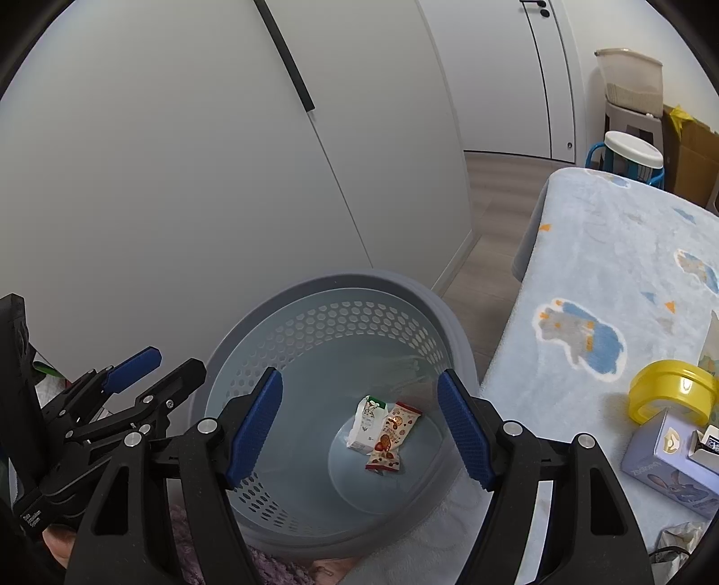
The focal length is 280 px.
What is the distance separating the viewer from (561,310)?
184mm

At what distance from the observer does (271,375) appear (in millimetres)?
105

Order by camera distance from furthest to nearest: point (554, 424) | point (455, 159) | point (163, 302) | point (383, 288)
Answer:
point (455, 159) > point (163, 302) > point (383, 288) > point (554, 424)

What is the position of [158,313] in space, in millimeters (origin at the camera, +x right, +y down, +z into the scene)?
(-256, 15, 282)

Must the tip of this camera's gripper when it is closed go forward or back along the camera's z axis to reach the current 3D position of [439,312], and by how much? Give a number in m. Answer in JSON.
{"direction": "forward", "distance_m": 0.071}

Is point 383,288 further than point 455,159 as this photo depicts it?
No

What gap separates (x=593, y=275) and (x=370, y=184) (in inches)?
16.26

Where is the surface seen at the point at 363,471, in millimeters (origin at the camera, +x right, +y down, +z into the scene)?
(5, 256, 361)

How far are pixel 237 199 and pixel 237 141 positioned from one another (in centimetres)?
8.1

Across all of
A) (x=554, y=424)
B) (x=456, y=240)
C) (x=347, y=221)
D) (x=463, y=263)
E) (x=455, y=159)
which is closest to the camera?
(x=554, y=424)

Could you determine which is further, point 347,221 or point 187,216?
point 347,221

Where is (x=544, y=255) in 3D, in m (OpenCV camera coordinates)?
(0.183, -0.046, 0.228)

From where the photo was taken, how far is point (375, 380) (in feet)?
1.30

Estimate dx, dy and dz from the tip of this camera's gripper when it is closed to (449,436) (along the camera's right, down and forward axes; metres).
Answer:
(0.049, 0.040, 0.008)

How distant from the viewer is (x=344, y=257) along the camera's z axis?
1.644 feet

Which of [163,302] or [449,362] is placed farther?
[163,302]

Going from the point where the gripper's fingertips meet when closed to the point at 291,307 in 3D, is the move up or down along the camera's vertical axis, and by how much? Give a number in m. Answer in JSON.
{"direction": "up", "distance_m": 0.030}

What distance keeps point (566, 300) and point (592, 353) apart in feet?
0.18

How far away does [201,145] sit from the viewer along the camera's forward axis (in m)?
0.26

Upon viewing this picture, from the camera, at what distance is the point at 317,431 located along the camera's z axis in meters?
0.40

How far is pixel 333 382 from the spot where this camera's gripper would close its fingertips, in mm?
273

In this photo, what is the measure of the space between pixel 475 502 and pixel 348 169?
19.02 inches

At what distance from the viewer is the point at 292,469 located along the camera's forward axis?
321mm

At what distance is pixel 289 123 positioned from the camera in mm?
334

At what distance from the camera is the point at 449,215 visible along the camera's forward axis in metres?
0.76

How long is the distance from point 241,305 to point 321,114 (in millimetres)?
322

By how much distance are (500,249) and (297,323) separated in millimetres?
835
